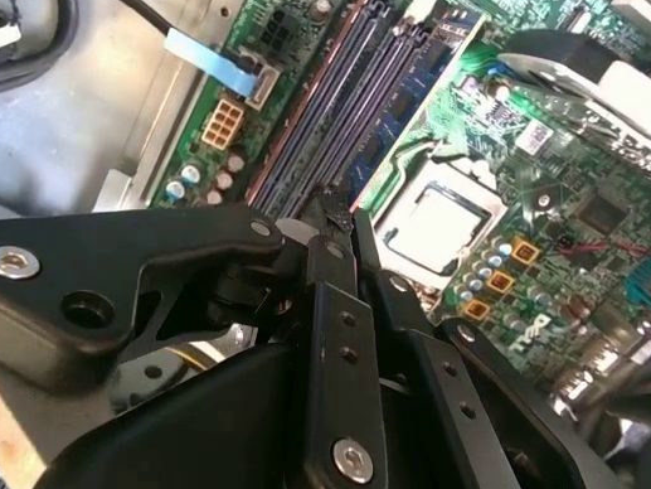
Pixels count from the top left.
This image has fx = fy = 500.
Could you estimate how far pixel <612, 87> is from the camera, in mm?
140 mm

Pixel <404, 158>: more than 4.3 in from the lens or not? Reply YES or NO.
YES

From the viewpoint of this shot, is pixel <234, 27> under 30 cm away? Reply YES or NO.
YES

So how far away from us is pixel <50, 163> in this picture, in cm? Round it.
23 cm

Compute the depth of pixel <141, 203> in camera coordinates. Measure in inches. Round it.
9 in

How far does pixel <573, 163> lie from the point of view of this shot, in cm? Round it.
22 cm

